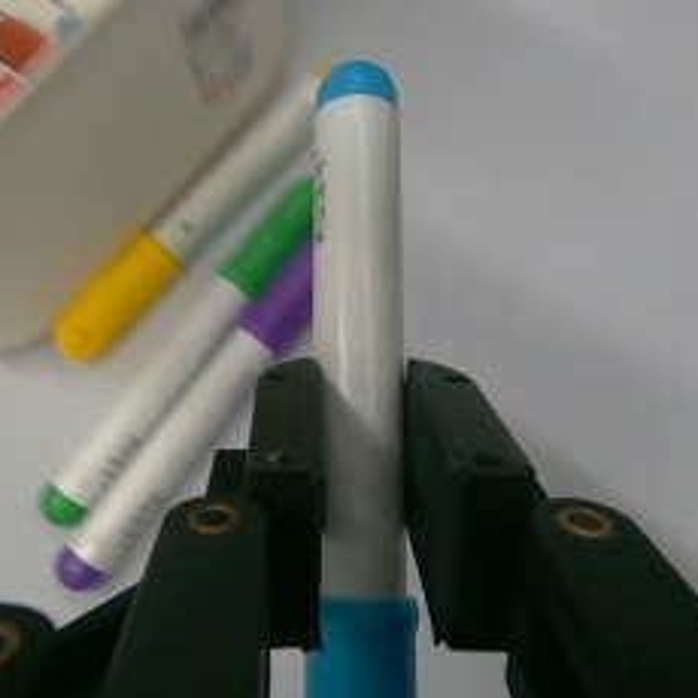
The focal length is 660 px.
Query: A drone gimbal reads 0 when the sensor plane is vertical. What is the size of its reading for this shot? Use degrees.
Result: 69
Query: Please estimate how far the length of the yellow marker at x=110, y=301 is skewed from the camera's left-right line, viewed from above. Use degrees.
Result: 51
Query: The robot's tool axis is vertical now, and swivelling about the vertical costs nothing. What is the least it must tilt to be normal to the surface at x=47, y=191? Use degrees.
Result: 88
